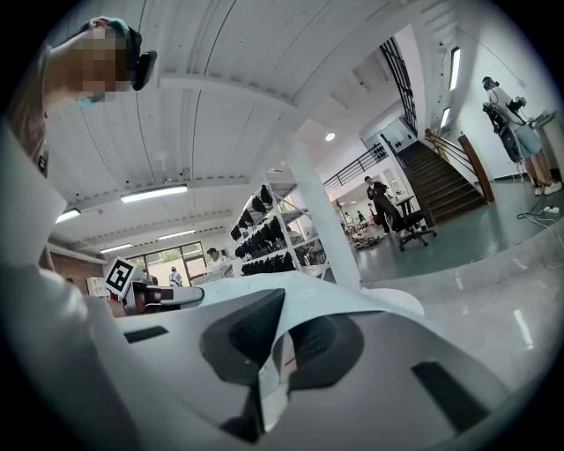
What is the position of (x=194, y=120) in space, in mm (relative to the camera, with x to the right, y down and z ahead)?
(-1190, -1366, 1291)

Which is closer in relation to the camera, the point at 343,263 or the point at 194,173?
the point at 343,263

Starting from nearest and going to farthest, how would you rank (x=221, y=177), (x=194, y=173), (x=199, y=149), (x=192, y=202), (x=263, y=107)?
1. (x=263, y=107)
2. (x=199, y=149)
3. (x=194, y=173)
4. (x=221, y=177)
5. (x=192, y=202)

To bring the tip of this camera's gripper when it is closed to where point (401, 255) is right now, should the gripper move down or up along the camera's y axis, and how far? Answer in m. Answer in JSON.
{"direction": "down", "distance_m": 0.429}

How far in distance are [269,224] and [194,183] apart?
6.617ft

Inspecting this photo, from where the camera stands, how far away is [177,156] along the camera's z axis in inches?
66.27

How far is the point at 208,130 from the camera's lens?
5.084 feet

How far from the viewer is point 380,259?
1936 mm

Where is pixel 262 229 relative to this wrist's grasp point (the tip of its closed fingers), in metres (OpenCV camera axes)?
(-0.288, 0.020, 1.616)

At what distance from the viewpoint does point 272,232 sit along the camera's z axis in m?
1.544

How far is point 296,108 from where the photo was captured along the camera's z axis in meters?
1.514

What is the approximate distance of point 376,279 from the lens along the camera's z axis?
54.84 inches

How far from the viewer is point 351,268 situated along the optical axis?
151.9cm

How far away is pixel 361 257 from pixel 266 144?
2.912 metres

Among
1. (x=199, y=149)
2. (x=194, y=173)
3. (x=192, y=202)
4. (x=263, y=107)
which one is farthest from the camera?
(x=192, y=202)

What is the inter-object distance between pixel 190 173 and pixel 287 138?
1.936 m

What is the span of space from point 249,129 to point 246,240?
190.5 cm

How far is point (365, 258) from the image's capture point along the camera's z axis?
234.5 centimetres

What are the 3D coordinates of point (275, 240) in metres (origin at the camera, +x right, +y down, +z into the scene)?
(-0.118, 0.204, 1.661)

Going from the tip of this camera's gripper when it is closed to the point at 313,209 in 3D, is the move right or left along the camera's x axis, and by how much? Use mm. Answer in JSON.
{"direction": "right", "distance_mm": 368}

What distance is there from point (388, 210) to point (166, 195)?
4366 millimetres

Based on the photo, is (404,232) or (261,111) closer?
(261,111)

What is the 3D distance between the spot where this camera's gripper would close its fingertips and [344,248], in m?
1.645

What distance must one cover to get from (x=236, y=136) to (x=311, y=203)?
1607 mm

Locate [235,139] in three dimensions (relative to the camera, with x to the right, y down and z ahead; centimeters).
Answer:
(-80.7, -138.9, 191.4)

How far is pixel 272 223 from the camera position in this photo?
1516 millimetres

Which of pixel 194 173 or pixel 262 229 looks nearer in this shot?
pixel 262 229
